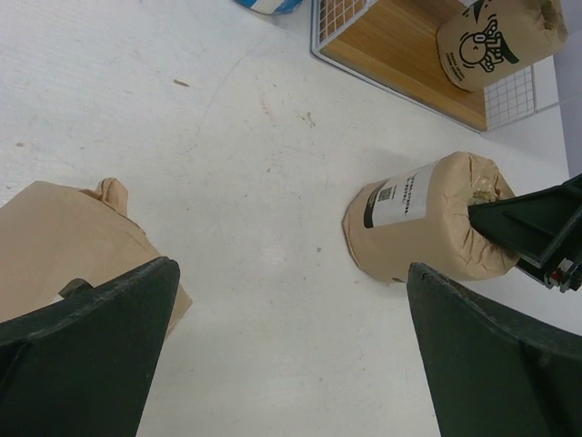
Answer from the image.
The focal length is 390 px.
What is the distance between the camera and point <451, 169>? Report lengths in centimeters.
31.0 centimetres

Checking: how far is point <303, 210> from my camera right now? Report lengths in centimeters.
36.6 centimetres

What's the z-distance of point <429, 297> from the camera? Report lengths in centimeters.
12.2 centimetres

